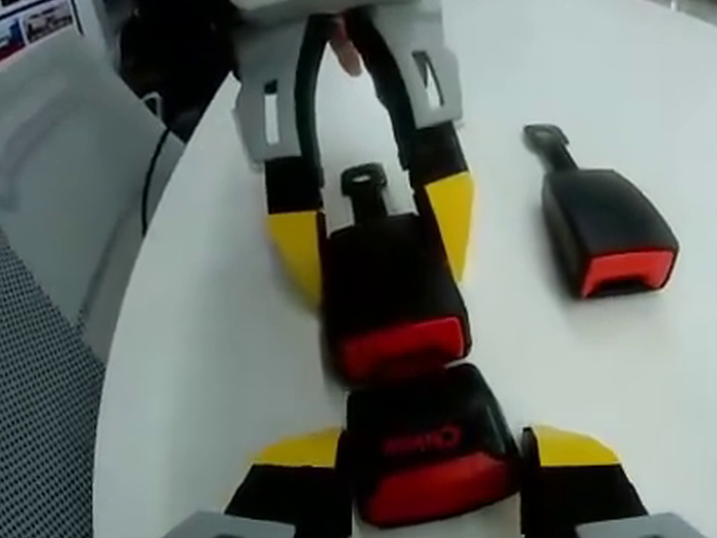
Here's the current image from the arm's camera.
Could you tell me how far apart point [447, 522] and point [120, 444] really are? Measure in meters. ~0.155 meters
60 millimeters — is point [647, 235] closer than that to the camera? Nope
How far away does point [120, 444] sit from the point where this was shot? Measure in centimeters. ~15.0 centimeters
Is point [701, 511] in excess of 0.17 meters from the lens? Nope
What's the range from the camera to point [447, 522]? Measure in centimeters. ~10.4 centimeters
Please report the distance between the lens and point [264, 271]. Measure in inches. ~8.1 inches
